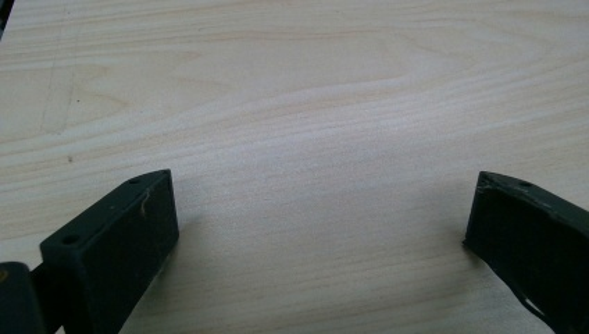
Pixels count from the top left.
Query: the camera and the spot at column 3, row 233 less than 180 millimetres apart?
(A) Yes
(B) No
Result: A
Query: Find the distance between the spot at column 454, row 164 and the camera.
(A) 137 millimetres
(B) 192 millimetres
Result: A
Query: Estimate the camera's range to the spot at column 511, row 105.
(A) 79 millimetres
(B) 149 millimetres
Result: B
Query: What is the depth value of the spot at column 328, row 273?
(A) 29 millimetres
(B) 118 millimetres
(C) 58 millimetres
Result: B
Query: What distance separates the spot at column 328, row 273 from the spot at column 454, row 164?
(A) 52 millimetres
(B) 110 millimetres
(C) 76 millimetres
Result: C
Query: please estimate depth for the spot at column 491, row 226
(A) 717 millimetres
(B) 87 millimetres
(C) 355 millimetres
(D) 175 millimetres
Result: B
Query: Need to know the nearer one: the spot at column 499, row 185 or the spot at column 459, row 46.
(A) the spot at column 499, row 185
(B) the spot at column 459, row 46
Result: A
